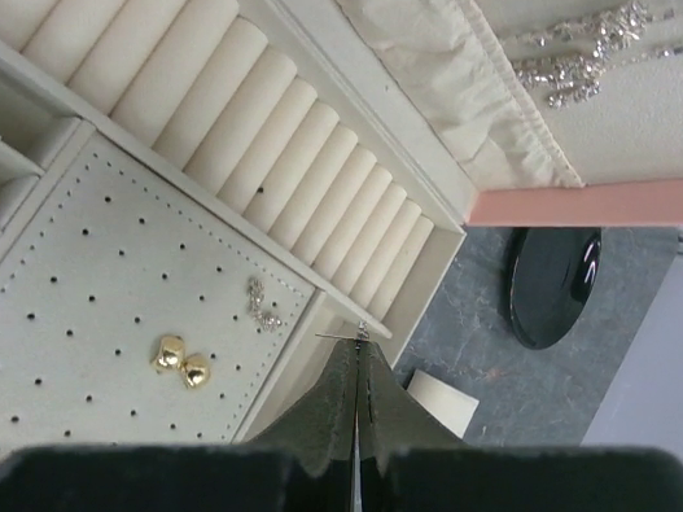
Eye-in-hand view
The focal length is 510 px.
Distance, the surface at (64,338) to the surface at (544,1)? A rough figure will do. -> Somewhere around 0.18 m.
Which is closer to the camera if you compare the surface at (214,453) and the surface at (64,338)? -> The closer one is the surface at (214,453).
Camera distance of the surface at (266,475)? A rough figure will do. -> Estimated at 0.03 m.
the depth at the surface at (110,370)? A rough figure will do. -> I'd estimate 0.16 m.
